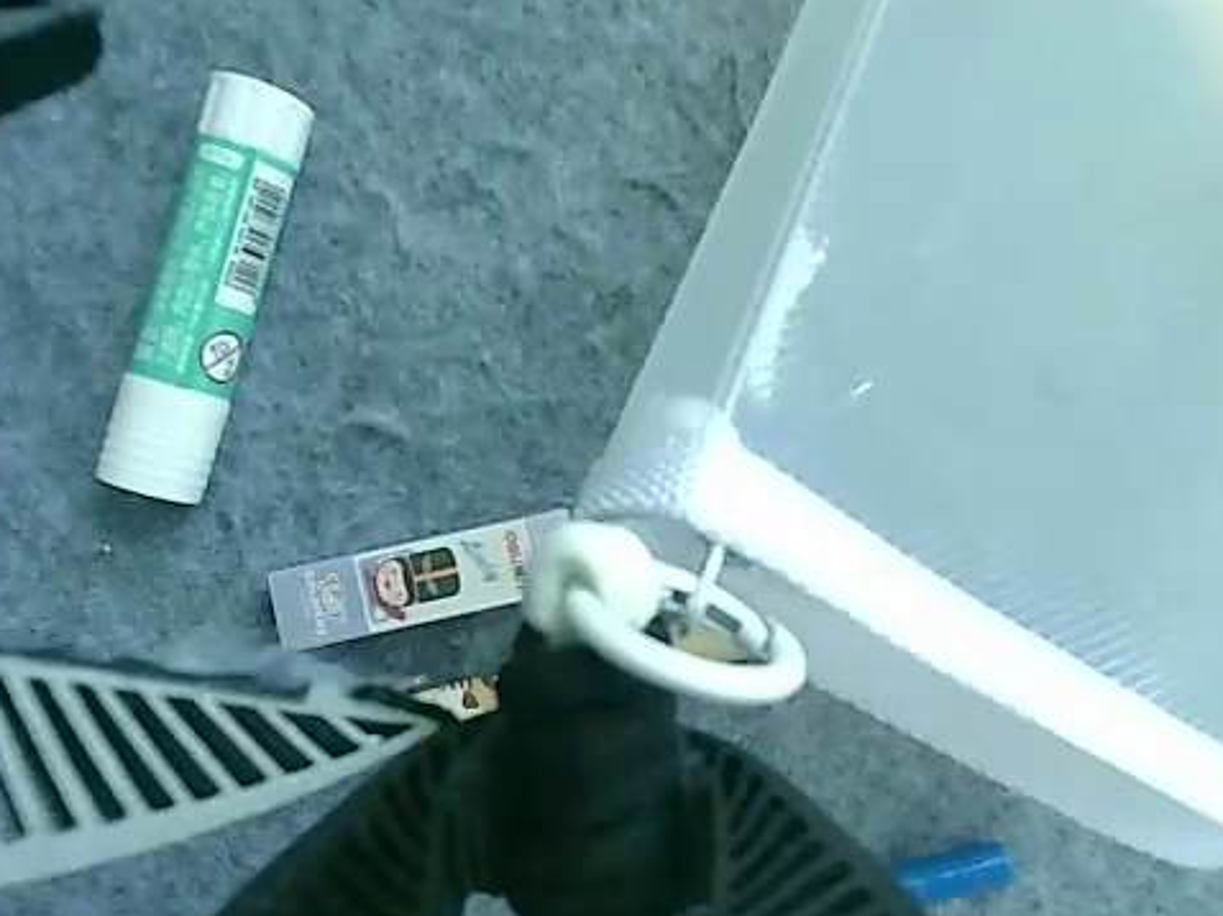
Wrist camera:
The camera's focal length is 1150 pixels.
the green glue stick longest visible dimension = 8 centimeters
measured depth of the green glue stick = 22 centimeters
